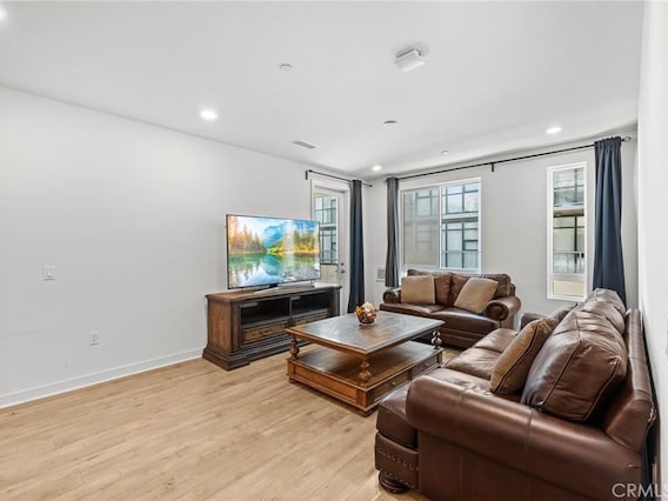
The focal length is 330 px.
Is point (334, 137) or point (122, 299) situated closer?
point (122, 299)

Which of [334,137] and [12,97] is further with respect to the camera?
[334,137]

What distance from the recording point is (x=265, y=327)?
3.82 m

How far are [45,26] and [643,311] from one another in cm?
427

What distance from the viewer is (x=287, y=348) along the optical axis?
13.0ft

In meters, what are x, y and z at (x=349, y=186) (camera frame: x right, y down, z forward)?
(0.27, -1.14, 5.81)

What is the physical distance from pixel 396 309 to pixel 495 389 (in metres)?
2.80

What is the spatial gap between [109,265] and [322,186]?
3.25 m

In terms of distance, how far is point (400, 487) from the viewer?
171cm

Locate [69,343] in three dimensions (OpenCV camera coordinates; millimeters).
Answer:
(-2368, 836, 2899)

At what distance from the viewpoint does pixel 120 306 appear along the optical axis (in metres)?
3.20

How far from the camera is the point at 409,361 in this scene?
294 centimetres

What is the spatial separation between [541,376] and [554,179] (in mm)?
3847

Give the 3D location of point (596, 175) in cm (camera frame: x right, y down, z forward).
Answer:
(305, -87, 387)

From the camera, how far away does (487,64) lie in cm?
234

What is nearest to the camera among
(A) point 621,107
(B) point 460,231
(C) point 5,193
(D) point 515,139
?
(C) point 5,193

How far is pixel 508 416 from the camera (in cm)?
133

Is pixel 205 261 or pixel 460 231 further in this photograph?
pixel 460 231

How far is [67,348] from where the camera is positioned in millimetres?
2887

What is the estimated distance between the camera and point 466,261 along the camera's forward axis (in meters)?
5.13

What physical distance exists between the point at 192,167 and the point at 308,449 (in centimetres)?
314

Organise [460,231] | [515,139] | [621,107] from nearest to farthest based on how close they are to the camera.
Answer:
[621,107], [515,139], [460,231]

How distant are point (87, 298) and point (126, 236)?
0.66 metres
